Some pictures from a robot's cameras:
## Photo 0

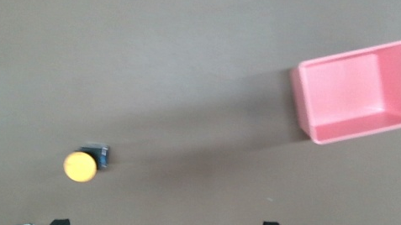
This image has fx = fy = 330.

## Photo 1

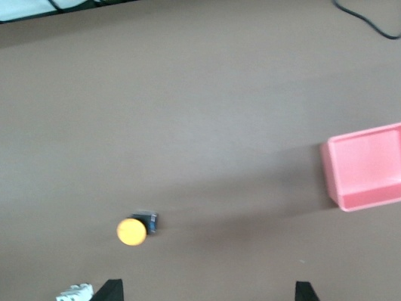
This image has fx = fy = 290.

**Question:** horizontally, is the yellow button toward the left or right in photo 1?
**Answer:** left

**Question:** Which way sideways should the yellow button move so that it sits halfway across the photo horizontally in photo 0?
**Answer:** right

